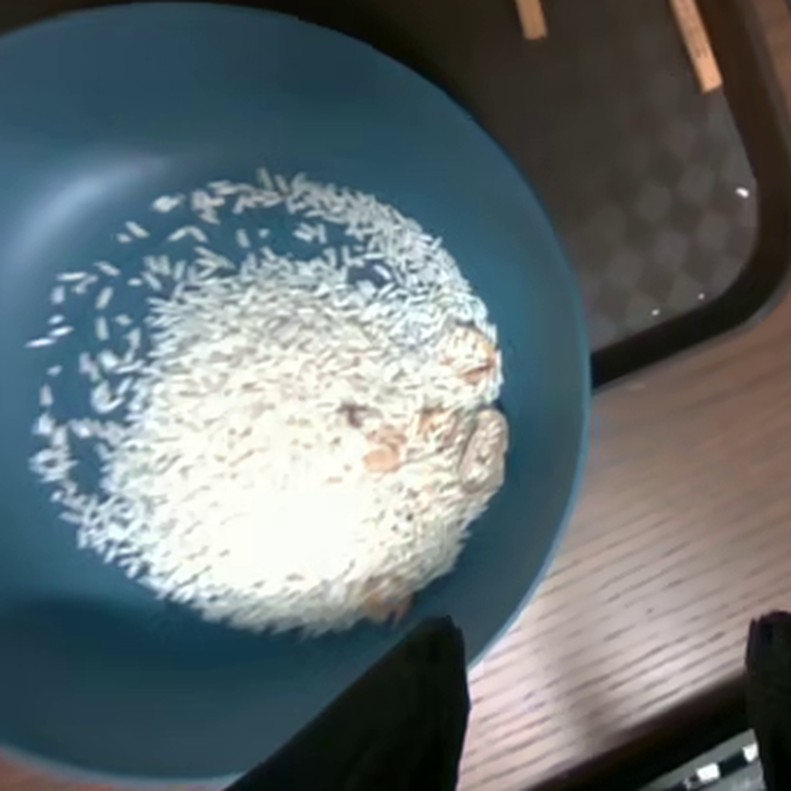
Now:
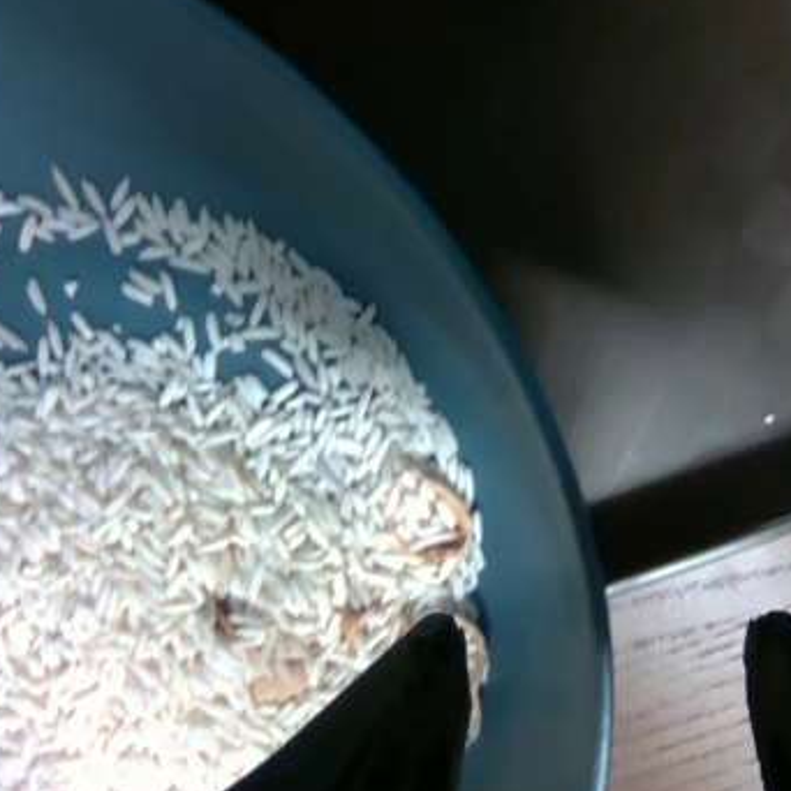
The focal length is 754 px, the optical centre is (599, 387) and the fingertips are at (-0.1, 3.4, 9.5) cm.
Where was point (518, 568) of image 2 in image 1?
[526, 383]
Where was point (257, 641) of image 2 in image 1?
[373, 428]
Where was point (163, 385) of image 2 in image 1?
[315, 285]
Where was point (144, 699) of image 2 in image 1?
[301, 470]
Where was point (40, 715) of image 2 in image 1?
[230, 489]
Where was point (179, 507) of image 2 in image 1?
[328, 350]
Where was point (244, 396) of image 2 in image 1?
[363, 291]
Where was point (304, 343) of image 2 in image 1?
[398, 260]
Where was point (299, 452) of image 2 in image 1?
[394, 321]
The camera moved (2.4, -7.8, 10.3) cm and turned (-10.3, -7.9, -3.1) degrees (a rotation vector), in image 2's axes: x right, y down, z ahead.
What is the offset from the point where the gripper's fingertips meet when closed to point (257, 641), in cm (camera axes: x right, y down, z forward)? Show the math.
Match in image 1: (373, 428)
Lens distortion: small
Corrected for the turn = (373, 428) rotated by (10.3, 7.9, 3.1) degrees = (483, 283)
Shift in y = 283 − 641 = -358 px
Pixels from centre = 283 − 387 = -104 px
Depth = (focal length × move down − pixels from centre × move ahead) / shift = (754 × (-7.8) − (-104) × 10.3) / (-358) = (-5881.2 − (-1071.2)) / (-358) = -4810 / (-358) = 13.4 cm
Right of the camera = (x − centre x) × depth / focal length = (257 − 599) × 13.4 / 754 = -6.1 cm
Down from the camera = (y − centre y) × depth / focal length = (641 − 387) × 13.4 / 754 = 4.5 cm
Offset = (right, down, depth) − fingertips = (-6.1, 4.5, 13.4) − (-0.1, 3.4, 9.5) = (-6.0, 1.1, 3.9) cm
If I closed now, would that point be between the fingertips? no
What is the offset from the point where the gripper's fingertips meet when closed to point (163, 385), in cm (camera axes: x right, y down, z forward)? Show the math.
Match in image 1: (315, 285)
Lens distortion: small
Corrected for the turn = (315, 285) rotated by (10.3, 7.9, 3.1) degrees = (429, 136)
Shift in x = 429 − 163 = 266 px
Pixels from centre = 429 − 599 = -170 px
Depth = (focal length × move right − pixels from centre × move ahead) / shift = (754 × 2.4 − (-170) × 10.3) / 266 = (1809.6 − (-1751)) / 266 = 3560.6 / 266 = 13.4 cm
Right of the camera = (x − centre x) × depth / focal length = (163 − 599) × 13.4 / 754 = -7.7 cm
Down from the camera = (y − centre y) × depth / focal length = (385 − 387) × 13.4 / 754 = 0.0 cm
Offset = (right, down, depth) − fingertips = (-7.7, 0.0, 13.4) − (-0.1, 3.4, 9.5) = (-7.6, -3.4, 3.9) cm
If I closed now, would that point be between the fingertips? no
